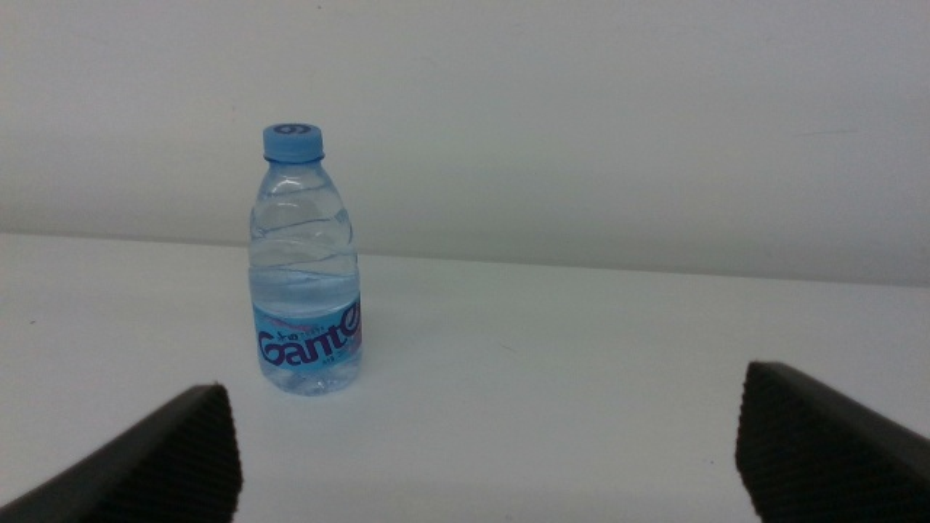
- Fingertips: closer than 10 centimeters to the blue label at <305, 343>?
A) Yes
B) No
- B
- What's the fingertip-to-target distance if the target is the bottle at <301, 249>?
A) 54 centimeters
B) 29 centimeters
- B
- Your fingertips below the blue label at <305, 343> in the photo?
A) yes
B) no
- A
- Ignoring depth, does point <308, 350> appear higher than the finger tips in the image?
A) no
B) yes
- B
